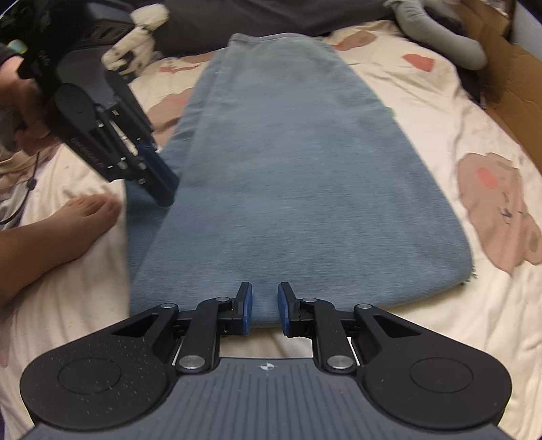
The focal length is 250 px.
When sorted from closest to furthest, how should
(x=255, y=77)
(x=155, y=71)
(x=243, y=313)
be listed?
(x=243, y=313), (x=255, y=77), (x=155, y=71)

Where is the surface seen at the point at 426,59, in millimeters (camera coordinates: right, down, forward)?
(357, -388, 394)

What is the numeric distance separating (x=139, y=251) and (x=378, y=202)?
0.222 metres

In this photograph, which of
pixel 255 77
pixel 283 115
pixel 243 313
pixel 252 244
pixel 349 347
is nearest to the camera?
pixel 349 347

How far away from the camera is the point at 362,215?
0.703 feet

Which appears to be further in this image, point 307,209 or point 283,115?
point 283,115

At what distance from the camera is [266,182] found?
0.783 ft

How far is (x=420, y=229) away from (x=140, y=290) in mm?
234

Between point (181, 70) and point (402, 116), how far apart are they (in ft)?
1.599

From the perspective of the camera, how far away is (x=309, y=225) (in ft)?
0.688

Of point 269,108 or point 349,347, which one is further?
point 269,108

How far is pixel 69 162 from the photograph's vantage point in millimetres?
313

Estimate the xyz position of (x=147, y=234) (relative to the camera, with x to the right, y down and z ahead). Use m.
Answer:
(-0.110, 0.005, 0.208)

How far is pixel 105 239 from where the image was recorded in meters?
0.235

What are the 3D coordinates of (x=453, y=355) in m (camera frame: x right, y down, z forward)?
(0.051, 0.035, 0.050)

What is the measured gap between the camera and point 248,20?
0.523 metres

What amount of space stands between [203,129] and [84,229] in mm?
185

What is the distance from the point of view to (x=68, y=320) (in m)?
0.179

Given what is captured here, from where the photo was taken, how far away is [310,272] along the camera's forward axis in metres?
0.184

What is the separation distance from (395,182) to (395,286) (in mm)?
114

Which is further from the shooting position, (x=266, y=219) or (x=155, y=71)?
(x=155, y=71)

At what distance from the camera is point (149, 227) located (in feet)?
0.693

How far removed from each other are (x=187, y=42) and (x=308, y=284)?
0.746 metres
